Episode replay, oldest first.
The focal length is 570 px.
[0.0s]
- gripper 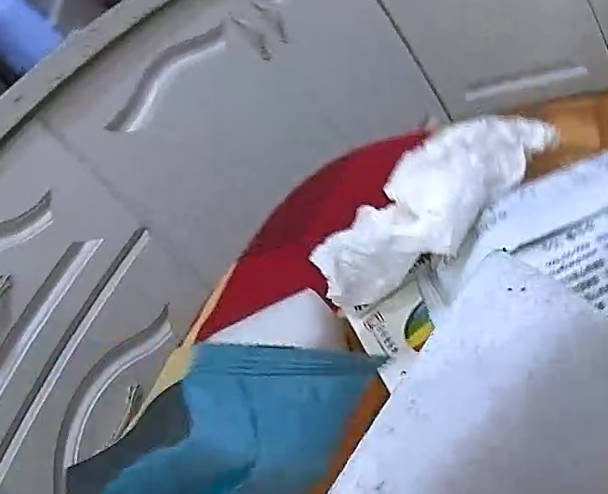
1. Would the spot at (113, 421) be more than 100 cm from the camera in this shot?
no
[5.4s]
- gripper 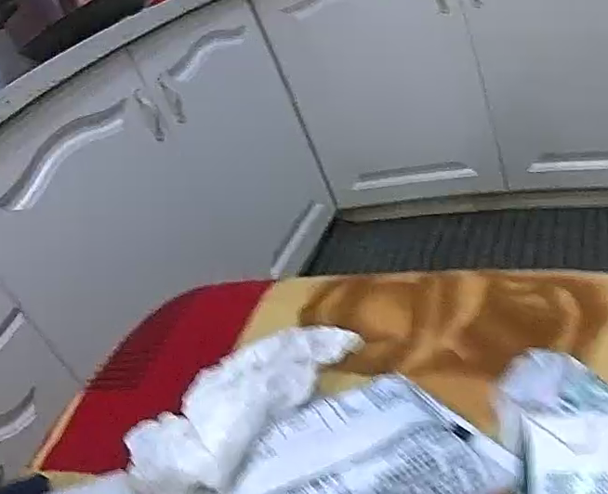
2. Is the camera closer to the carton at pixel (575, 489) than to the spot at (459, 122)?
yes
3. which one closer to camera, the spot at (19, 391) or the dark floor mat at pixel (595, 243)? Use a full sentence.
Between the spot at (19, 391) and the dark floor mat at pixel (595, 243), the one closer to the camera is the spot at (19, 391).
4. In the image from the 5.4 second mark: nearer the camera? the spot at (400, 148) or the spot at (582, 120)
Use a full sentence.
In the comparison between the spot at (400, 148) and the spot at (582, 120), the closer to the camera is the spot at (582, 120).
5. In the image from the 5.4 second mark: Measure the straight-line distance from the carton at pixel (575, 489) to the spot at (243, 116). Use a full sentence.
As the crow flies, the carton at pixel (575, 489) to the spot at (243, 116) is 114 cm.
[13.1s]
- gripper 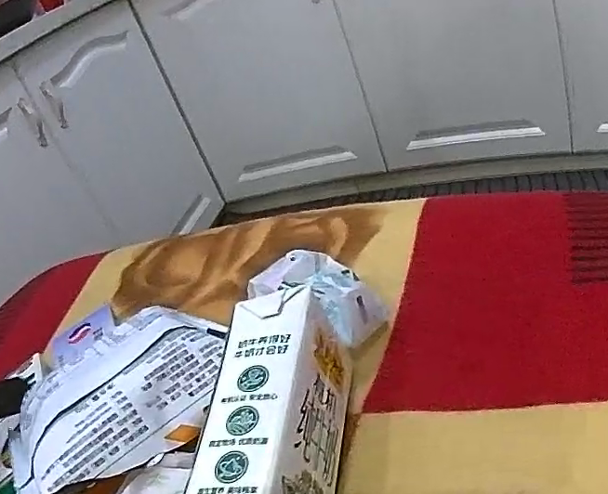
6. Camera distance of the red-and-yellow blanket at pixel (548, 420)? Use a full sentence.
The red-and-yellow blanket at pixel (548, 420) is at a depth of 19 cm.
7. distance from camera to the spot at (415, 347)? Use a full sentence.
Seen from the camera, the spot at (415, 347) lies at a depth of 25 cm.
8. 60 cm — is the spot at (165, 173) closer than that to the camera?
no
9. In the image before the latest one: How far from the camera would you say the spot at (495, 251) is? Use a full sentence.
The depth of the spot at (495, 251) is 124 cm.
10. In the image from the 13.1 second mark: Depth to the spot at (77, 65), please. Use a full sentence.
The distance between the lens and the spot at (77, 65) is 109 cm.
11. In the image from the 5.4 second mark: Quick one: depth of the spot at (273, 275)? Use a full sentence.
The camera sees the spot at (273, 275) at a depth of 126 cm.
